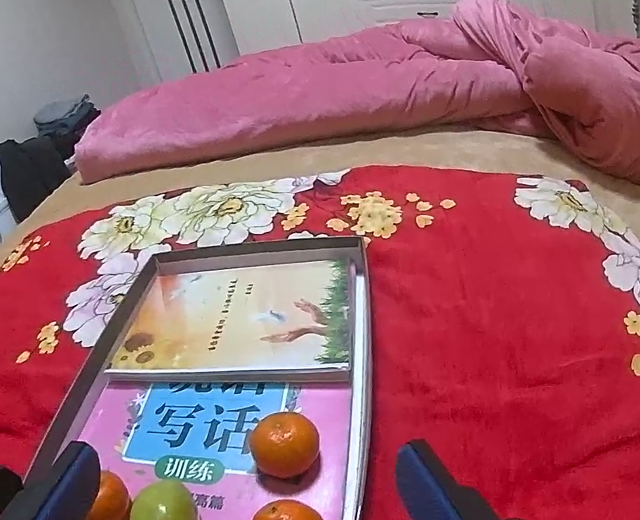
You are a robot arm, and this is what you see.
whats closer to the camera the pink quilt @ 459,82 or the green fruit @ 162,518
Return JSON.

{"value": "green fruit"}

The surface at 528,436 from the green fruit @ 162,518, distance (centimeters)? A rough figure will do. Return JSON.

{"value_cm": 23}

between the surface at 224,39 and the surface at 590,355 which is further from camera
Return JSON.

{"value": "surface at 224,39"}

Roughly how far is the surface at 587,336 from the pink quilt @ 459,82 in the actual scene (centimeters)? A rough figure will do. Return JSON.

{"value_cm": 54}

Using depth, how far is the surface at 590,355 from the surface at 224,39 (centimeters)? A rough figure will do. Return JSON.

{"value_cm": 337}

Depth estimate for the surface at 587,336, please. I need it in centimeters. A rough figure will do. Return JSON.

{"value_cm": 28}

